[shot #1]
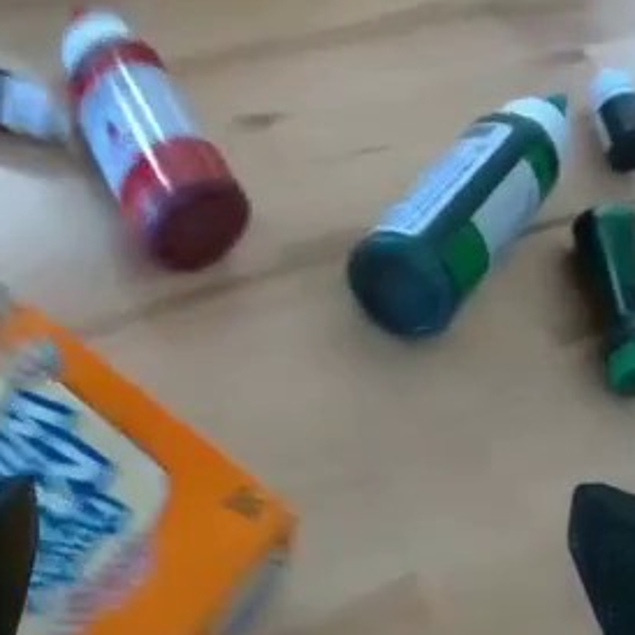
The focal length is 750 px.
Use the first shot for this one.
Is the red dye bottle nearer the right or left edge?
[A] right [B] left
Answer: B
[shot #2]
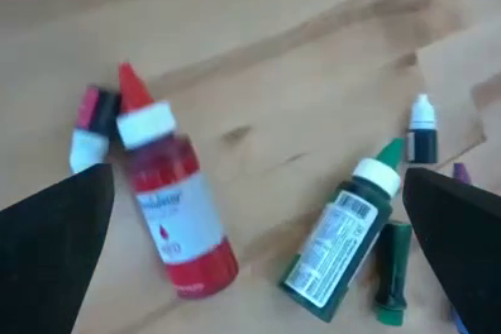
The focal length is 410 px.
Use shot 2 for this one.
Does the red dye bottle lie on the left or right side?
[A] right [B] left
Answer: B
